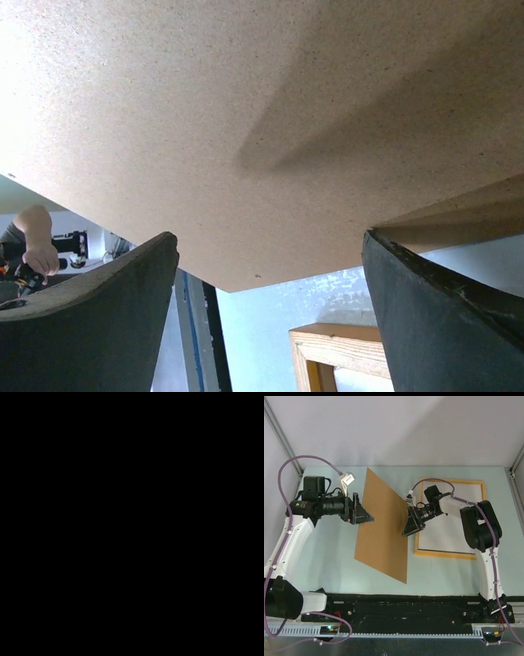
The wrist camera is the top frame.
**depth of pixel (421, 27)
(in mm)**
77

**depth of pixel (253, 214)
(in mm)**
173

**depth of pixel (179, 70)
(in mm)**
114

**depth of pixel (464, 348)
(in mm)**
70

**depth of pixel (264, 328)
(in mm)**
275

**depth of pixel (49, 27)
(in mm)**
116

